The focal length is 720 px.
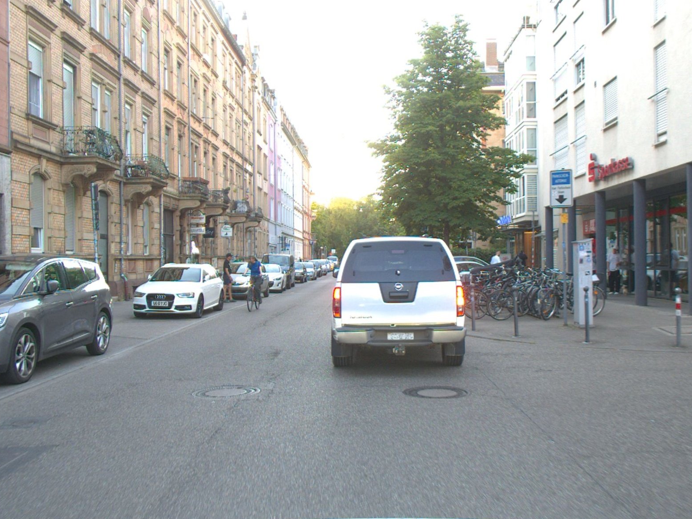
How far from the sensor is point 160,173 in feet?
92.6

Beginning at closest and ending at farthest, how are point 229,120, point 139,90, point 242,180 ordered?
1. point 139,90
2. point 229,120
3. point 242,180

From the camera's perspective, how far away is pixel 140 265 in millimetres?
29384

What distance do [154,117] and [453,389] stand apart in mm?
26110

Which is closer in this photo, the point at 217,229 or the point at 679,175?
the point at 679,175

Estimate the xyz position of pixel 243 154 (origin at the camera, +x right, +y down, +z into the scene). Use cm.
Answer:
(-773, -751, 5407)

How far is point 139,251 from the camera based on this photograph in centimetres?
2923

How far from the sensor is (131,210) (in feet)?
95.1

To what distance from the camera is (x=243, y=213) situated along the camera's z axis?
49.1 metres

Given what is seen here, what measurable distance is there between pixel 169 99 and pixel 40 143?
14037 mm

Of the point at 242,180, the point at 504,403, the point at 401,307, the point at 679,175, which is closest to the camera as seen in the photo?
the point at 504,403

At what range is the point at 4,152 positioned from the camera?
18319mm

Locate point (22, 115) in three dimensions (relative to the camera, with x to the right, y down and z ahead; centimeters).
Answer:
(-857, -365, 1928)

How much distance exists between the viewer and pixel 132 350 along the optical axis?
1319cm

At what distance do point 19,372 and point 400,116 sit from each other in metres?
30.3

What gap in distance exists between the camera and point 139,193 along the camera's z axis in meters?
27.7

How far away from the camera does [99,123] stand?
1005 inches

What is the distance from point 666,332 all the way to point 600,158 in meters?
9.05

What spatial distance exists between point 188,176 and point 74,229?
47.8 ft

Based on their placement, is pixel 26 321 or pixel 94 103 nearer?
pixel 26 321

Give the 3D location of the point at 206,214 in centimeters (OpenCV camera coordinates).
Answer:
(-799, -247, 4125)

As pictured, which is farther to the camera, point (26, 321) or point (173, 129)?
point (173, 129)

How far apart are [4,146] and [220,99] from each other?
28386 mm
